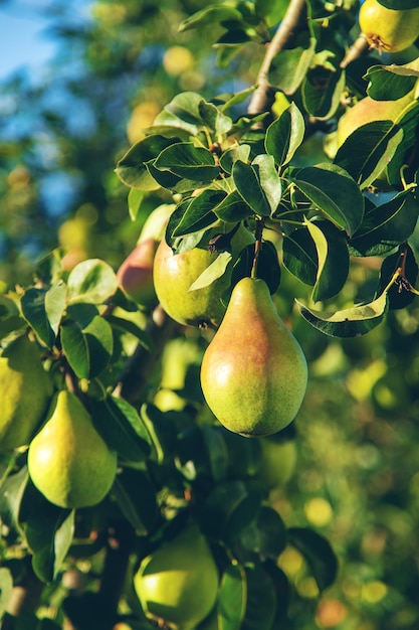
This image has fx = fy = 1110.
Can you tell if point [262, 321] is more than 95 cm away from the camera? No.
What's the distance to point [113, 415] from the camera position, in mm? 792 mm.
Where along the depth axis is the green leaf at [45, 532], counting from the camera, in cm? 79.7 cm.
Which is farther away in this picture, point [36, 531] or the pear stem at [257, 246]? Point [36, 531].
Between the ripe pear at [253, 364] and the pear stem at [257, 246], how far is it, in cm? 7.7 cm.
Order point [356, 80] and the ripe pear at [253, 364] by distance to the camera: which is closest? The ripe pear at [253, 364].
